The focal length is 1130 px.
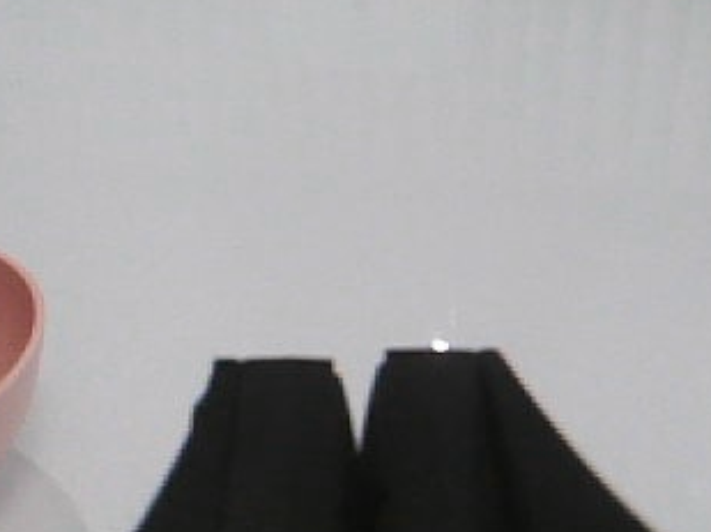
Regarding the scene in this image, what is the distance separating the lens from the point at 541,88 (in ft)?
2.21

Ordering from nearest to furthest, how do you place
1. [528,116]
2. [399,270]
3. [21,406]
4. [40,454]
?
[21,406]
[40,454]
[399,270]
[528,116]

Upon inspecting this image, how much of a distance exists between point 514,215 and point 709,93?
0.20 meters

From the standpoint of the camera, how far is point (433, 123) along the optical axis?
2.069ft

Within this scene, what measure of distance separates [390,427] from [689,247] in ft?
1.44

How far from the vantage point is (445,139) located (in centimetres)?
61.3

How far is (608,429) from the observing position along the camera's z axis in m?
0.41

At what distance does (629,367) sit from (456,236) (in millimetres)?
113

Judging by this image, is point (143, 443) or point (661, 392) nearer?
point (143, 443)

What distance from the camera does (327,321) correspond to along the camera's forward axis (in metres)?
0.47

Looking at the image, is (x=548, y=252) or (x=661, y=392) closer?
(x=661, y=392)

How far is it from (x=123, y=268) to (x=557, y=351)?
189 mm

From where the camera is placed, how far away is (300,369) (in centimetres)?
11.1

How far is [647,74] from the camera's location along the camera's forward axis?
2.271 ft

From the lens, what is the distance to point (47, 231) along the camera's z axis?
525 millimetres

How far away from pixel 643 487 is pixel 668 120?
0.997ft

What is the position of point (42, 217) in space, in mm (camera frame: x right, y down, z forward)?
(-148, -23, 535)

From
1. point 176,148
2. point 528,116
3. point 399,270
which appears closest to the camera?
point 399,270

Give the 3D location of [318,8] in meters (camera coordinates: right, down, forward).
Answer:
(-0.026, -0.185, 0.801)

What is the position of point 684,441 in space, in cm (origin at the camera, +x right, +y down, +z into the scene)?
(11.3, 5.9, 40.6)

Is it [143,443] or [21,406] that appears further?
[143,443]

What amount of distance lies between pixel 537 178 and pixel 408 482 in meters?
0.49

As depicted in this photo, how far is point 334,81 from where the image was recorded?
0.68 metres
